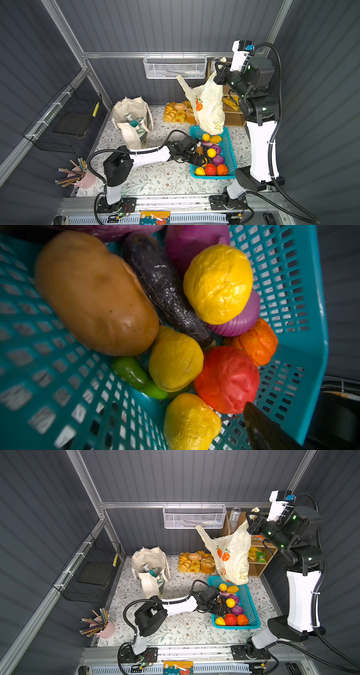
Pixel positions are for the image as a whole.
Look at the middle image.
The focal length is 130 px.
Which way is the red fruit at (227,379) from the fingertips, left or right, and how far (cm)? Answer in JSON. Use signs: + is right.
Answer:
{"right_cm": 4.7}
